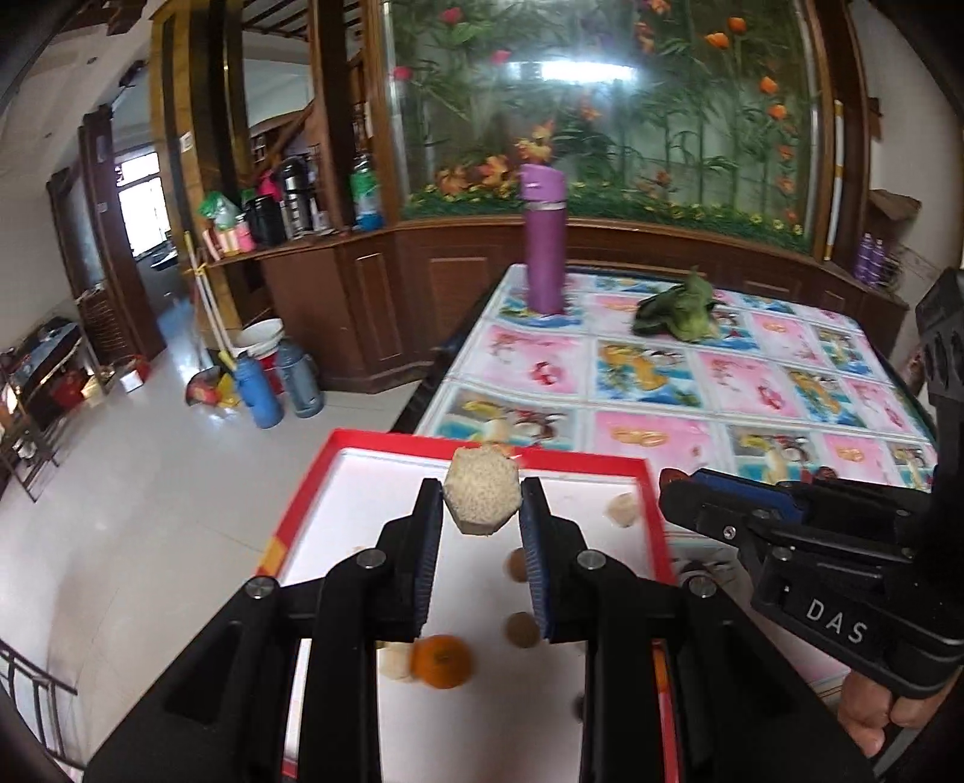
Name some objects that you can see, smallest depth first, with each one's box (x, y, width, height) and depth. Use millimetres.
1. orange fruit: [411, 635, 63, 54]; 156 mm
2. brown round disc: [505, 612, 35, 37]; 186 mm
3. brown round disc: [505, 548, 22, 35]; 228 mm
4. purple bottle: [520, 164, 47, 150]; 433 mm
5. green plastic bottle: [351, 152, 33, 79]; 1200 mm
6. black thermos: [278, 156, 36, 80]; 1374 mm
7. blue thermos: [234, 352, 49, 77]; 1389 mm
8. blue thermos: [275, 338, 50, 80]; 1464 mm
9. white bucket: [233, 318, 51, 41]; 1575 mm

